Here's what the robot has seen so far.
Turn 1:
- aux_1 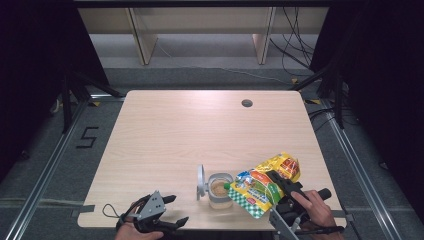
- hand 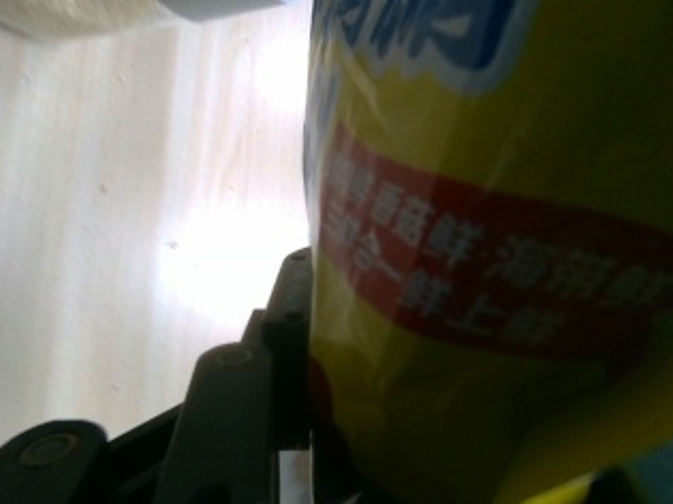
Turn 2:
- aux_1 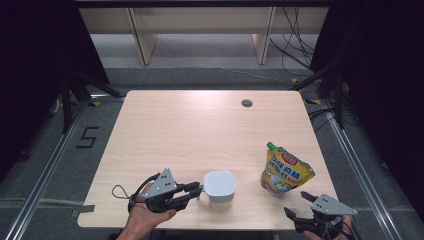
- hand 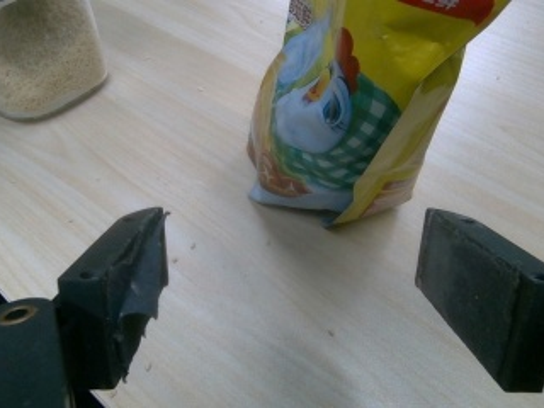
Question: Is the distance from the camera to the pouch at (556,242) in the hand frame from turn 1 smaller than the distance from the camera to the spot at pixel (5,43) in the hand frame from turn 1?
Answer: yes

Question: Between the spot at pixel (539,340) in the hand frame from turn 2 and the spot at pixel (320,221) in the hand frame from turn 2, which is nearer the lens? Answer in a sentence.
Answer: Checking the spot at pixel (320,221) in the hand frame from turn 2 against the spot at pixel (539,340) in the hand frame from turn 2, the one with less depth is the spot at pixel (539,340) in the hand frame from turn 2.

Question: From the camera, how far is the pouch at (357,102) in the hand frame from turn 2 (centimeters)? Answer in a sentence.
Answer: Measured from the camera, the pouch at (357,102) in the hand frame from turn 2 is 11 cm away.

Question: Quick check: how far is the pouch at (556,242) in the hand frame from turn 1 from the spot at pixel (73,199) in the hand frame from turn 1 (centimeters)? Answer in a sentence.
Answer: As the crow flies, the pouch at (556,242) in the hand frame from turn 1 to the spot at pixel (73,199) in the hand frame from turn 1 is 20 cm.

